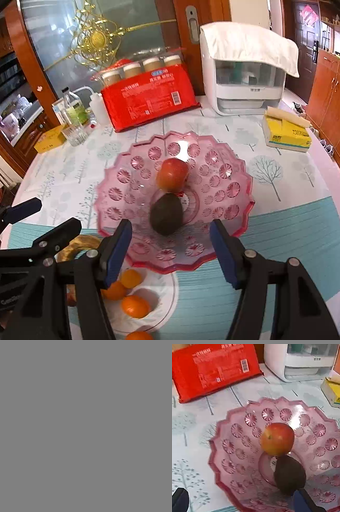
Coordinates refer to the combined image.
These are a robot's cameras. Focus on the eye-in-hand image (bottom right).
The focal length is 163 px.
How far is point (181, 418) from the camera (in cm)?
41.5
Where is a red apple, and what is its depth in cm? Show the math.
Pixel: (277, 439)
Endpoints: (273, 456), (281, 423)
Apparent size = sqrt((281 - 273)**2 + (456 - 423)**2) = 34 px
Actual size ~ 6.6 cm
Depth = focal length * actual size / apparent size = 163 * 6.6 / 34 = 31.6 cm
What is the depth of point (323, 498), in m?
0.24
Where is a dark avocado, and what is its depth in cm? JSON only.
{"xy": [289, 475], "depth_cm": 25.5}
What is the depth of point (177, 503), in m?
0.09
